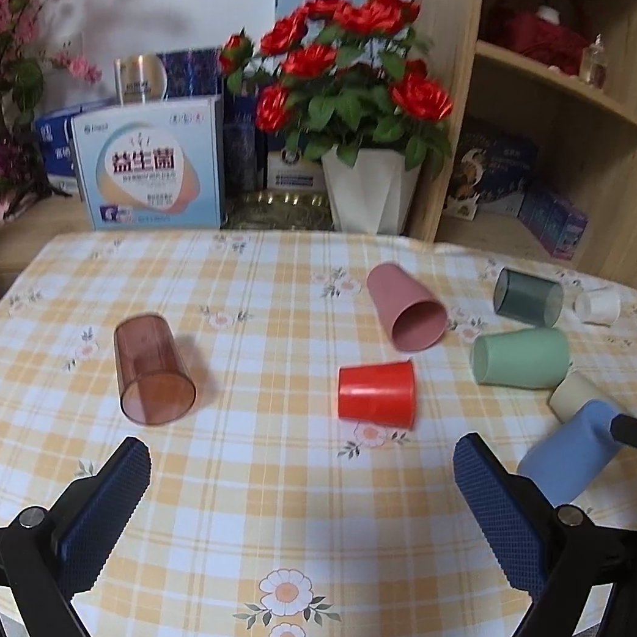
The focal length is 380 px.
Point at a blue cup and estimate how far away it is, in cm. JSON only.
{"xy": [562, 463], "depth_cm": 24.6}
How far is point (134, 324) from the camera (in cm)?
34.6
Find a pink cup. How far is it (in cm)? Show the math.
Location: (425, 322)
Opposite edges: (381, 264), (431, 345)
Span in pixels = sqrt((431 - 381)**2 + (345 - 264)**2) = 95 px
True span ~ 11.7 cm
Distance from the camera = focal length * true span / span in pixels = 380 * 11.7 / 95 = 46.8 cm
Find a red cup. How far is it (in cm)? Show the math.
Location: (375, 393)
Opposite edges: (337, 394), (415, 394)
Span in pixels = 415 - 337 = 78 px
True span ~ 6.8 cm
Distance from the camera = focal length * true span / span in pixels = 380 * 6.8 / 78 = 33.1 cm
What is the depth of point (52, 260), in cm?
53.5
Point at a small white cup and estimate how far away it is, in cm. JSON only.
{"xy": [595, 305], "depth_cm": 46.4}
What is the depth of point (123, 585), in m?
0.220
